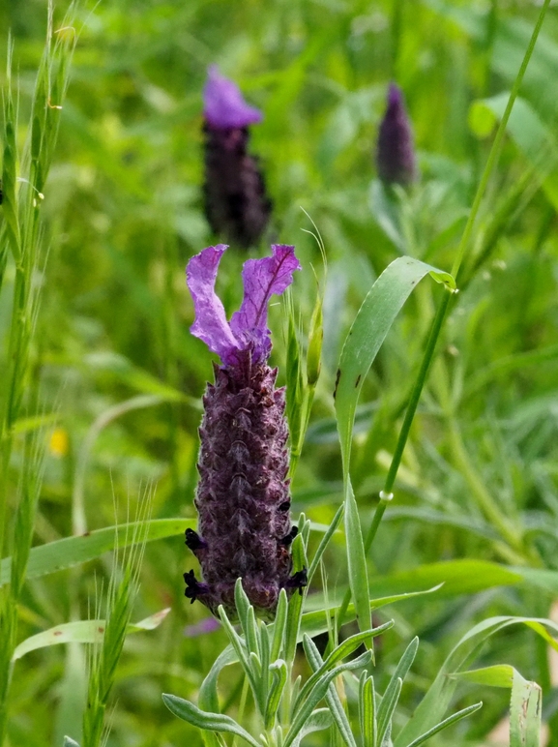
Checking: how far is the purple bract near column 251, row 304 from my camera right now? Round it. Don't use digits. twenty-two centimetres
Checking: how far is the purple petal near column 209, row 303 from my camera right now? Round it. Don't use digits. twenty-one centimetres
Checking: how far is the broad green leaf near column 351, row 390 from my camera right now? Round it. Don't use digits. twenty-two centimetres
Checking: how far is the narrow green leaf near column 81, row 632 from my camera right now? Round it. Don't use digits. twenty-five centimetres
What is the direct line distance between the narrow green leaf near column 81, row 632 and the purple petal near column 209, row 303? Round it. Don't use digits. seven centimetres
